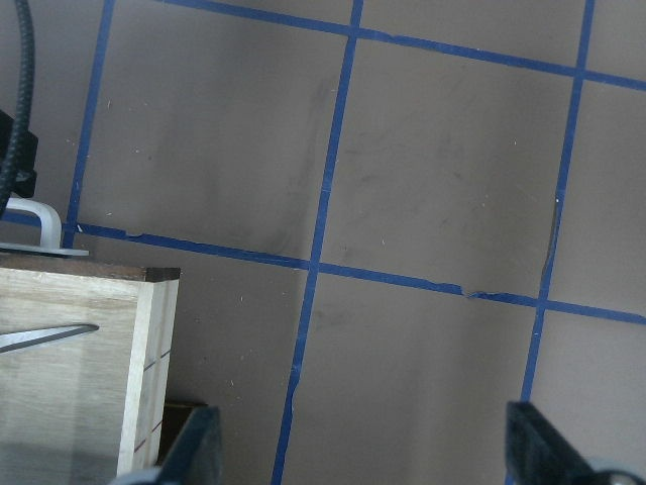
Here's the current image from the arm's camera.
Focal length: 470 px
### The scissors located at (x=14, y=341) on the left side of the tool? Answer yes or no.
yes

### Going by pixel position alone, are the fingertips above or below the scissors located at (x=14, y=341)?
below

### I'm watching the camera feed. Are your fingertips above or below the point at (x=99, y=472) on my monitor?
above

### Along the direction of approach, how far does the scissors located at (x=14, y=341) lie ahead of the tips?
approximately 18.4 cm

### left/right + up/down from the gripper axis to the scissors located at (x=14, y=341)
24.6 cm to the left / 3.5 cm down

